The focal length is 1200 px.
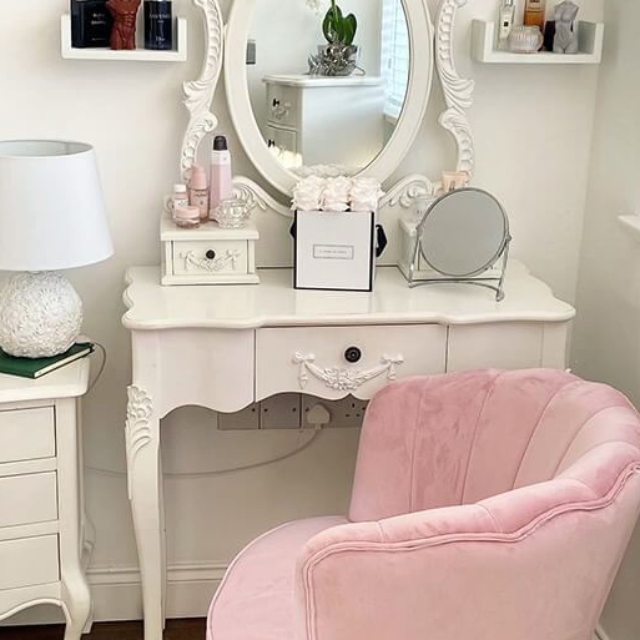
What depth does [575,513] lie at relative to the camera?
5.17ft

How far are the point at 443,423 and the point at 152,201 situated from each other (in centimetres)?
80

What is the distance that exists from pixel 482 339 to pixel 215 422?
684 mm

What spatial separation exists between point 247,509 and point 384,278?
650 millimetres

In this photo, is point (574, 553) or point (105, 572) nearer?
point (574, 553)

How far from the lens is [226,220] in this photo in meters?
2.37

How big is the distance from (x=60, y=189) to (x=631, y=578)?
133 centimetres

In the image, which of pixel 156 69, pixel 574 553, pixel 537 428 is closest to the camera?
pixel 574 553

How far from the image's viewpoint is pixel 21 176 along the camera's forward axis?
2.12 metres

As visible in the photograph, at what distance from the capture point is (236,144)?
8.12 feet

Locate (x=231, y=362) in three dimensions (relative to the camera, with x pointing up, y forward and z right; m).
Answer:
(-0.08, 2.17, -0.16)

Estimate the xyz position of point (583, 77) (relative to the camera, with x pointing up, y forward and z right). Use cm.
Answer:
(50, 254, 55)

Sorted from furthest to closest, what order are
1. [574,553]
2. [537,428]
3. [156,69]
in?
[156,69] → [537,428] → [574,553]

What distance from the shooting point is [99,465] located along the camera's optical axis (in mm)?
2616

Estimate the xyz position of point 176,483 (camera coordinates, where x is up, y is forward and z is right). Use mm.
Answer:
(-365, 2649, -321)

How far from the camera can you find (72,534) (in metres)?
2.30

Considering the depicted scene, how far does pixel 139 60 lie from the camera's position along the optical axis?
2348 millimetres

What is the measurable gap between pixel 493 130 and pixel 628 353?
55 centimetres

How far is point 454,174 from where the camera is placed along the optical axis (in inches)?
94.4

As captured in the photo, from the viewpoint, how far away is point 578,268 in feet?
8.69

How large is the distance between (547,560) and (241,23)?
1285 mm

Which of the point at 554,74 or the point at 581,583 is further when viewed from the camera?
the point at 554,74
